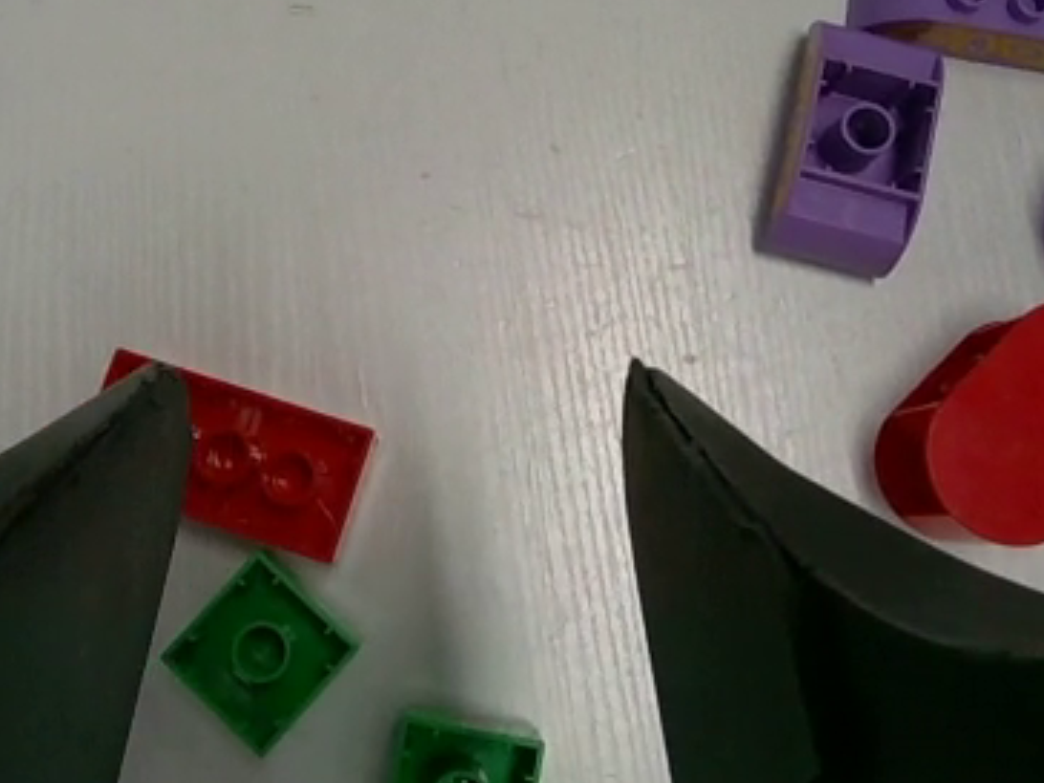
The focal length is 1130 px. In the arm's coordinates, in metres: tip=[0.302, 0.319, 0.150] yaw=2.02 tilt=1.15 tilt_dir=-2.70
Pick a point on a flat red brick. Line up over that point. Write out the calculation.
Flat red brick: pixel (273, 463)
Going straight down, the gripper lands at: (407, 476)
Gap right in the image ≈ -0.030 m
Gap up in the image ≈ 0.001 m
Image right, in the arm's axes = (cos(yaw), sin(yaw)) = (cos(2.02), sin(2.02)) = (-0.434, 0.901)
Image up, in the arm's axes = (-sin(yaw), cos(yaw)) = (-0.901, -0.434)
Move = gap right × image right + gap up × image up = -0.030 × (-0.434, 0.901) + 0.001 × (-0.901, -0.434) = (0.012, -0.027) m
Target = tip + move = (0.302, 0.319) + (0.012, -0.027) = (0.314, 0.292) m
Length of the move = √(0.012² + (-0.027)²) = 0.030 m
Lined up before the move (within 0.02 m)? 0.030 ≥ 0.02, so no
